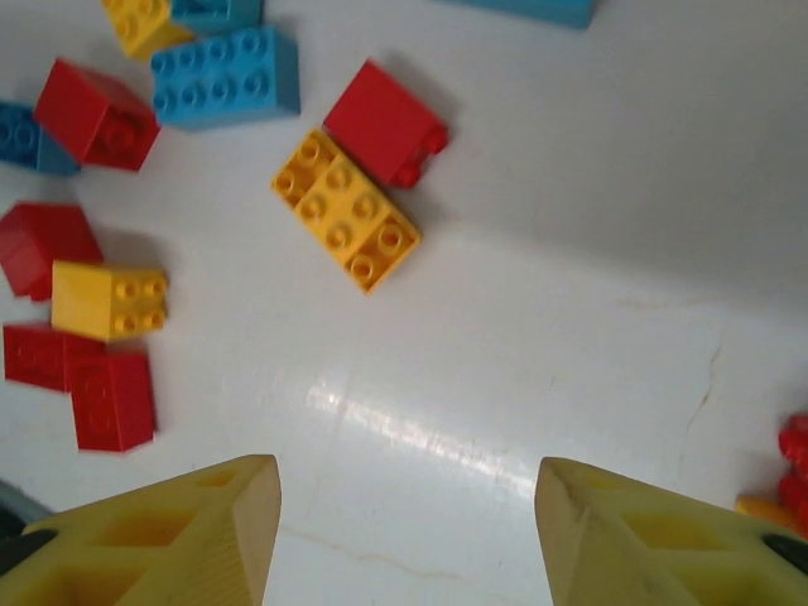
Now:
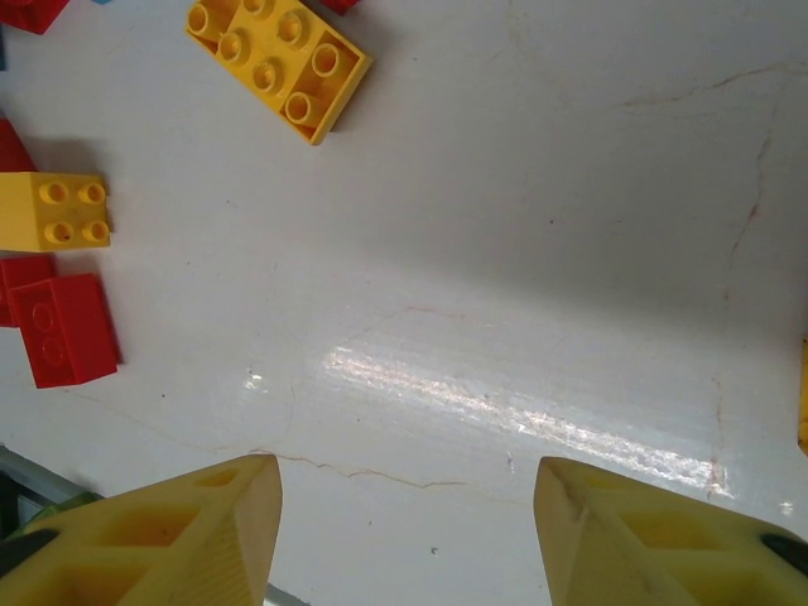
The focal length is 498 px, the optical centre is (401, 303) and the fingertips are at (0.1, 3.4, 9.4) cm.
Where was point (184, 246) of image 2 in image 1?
[234, 342]
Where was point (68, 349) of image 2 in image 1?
[117, 420]
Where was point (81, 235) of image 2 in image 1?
[142, 323]
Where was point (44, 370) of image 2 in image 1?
[89, 435]
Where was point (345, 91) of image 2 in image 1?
[401, 260]
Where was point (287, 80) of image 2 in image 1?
[354, 243]
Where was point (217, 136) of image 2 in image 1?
[279, 260]
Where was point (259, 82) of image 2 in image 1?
[331, 241]
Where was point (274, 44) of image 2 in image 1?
[347, 215]
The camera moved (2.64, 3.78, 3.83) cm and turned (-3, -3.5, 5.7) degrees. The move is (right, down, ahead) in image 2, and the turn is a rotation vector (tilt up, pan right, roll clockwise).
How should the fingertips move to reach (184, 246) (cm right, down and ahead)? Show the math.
In image 1: (234, 342)
Lens distortion: small
With the camera's turn undone = (234, 342) rotated by (3, 3.5, -5.7) degrees = (271, 330)
Parallax in x = 271 - 184 = 87 px
Pixels from centre = 271 - 401 = -130 px
Depth = (focal length · move right - pixels from centre · move ahead) / parallax = (498 · 2.64 - (-130) · 3.83) / 87 = (1314.72 - (-497.9)) / 87 = 1812.62 / 87 = 20.8 cm
Right of the camera = (x - centre x) · depth / focal length = (184 - 401) · 20.8 / 498 = -9.1 cm
Down from the camera = (y - centre y) · depth / focal length = (246 - 303) · 20.8 / 498 = -2.4 cm
Offset = (right, down, depth) - fingertips = (-9.1, -2.4, 20.8) - (0.1, 3.4, 9.4) = (-9.2, -5.8, 11.4) cm
Between the fingers? no
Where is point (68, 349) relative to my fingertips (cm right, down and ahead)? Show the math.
In image 1: (117, 420)
Lens distortion: small
With the camera's turn undone = (117, 420) rotated by (3, 3.5, -5.7) degrees = (170, 415)
Parallax in x = 170 - 68 = 102 px
Pixels from centre = 170 - 401 = -231 px
Depth = (focal length · move right - pixels from centre · move ahead) / parallax = (498 · 2.64 - (-231) · 3.83) / 102 = (1314.72 - (-884.73)) / 102 = 2199.45 / 102 = 21.6 cm
Right of the camera ≈ -14.6 cm
Down from the camera ≈ 2.0 cm
Offset = (right, down, depth) - fingertips = (-14.6, 2.0, 21.6) - (0.1, 3.4, 9.4) = (-14.7, -1.4, 12.2) cm
Between the fingers? no
